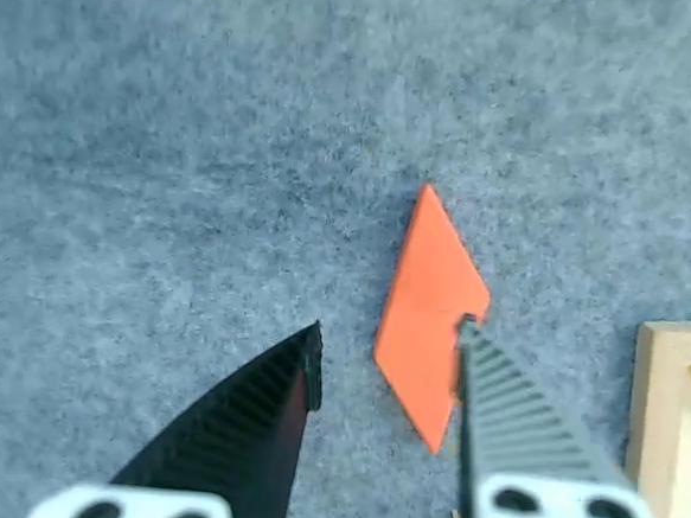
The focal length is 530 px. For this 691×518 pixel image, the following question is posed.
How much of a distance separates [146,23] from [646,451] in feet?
0.573

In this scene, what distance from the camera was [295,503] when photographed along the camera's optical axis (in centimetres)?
16.5

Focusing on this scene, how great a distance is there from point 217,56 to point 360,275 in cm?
6.9

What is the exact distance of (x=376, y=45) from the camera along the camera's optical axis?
13.5 cm

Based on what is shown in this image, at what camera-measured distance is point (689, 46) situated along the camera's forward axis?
131mm

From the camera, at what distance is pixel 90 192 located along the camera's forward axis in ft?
0.487

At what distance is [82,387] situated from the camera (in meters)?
0.161

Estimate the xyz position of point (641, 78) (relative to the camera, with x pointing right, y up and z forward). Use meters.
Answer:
(0.074, 0.045, 0.133)

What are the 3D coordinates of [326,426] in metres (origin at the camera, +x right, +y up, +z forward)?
(-0.006, -0.049, 0.159)

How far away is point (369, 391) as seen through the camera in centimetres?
15.6

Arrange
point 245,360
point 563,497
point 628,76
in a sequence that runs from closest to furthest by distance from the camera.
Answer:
point 563,497 < point 628,76 < point 245,360

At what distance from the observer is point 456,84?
0.447 feet

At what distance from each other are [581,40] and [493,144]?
3.2cm

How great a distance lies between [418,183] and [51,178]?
10.0cm

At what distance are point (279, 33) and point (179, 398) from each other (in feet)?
0.348

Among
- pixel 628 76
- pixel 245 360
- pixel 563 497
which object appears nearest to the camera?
pixel 563 497

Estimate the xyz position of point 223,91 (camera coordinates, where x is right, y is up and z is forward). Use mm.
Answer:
(-32, 44, 140)

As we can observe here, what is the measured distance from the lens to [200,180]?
0.146 meters

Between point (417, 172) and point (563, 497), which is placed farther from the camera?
point (417, 172)

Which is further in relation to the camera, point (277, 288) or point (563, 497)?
point (277, 288)

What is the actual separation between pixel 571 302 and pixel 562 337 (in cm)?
1.0

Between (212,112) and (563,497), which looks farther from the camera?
(212,112)

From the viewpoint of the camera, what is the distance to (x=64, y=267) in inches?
6.04
